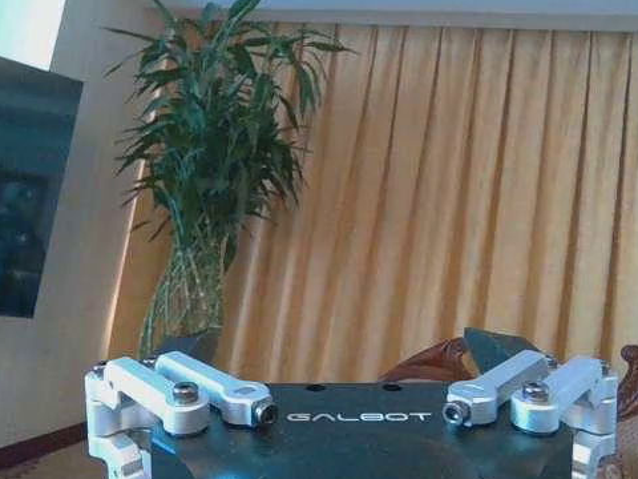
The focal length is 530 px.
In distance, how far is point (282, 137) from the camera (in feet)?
8.752

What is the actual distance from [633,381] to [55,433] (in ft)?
8.165

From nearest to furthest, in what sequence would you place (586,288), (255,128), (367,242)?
(255,128) → (586,288) → (367,242)

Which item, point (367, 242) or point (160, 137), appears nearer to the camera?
point (160, 137)

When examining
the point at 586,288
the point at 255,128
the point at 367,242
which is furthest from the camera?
the point at 367,242

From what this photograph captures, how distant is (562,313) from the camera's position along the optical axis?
229.3cm

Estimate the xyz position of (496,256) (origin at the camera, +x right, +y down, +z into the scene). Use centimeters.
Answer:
(80.5, 7.3, 238.3)

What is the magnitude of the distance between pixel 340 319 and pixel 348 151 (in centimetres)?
83.8

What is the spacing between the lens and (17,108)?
6.331 feet

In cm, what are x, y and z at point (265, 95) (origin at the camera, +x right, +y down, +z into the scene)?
(-22.1, -59.4, 212.5)

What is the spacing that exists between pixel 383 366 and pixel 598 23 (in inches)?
72.20

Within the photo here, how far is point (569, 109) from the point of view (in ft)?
7.805

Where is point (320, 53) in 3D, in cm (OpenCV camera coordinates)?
(1.0, -97.4, 270.2)

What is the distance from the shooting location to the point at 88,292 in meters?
2.649

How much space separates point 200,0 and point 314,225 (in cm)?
127.5

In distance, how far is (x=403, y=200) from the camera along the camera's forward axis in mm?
2528

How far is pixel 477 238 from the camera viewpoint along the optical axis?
7.902 ft

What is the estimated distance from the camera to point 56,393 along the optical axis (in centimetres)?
253.0

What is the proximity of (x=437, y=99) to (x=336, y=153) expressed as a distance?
56.2cm

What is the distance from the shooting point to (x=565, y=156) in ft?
7.729

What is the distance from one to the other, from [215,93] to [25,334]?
1359 millimetres

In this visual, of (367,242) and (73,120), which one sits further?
(367,242)

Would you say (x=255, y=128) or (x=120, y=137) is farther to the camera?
(x=120, y=137)
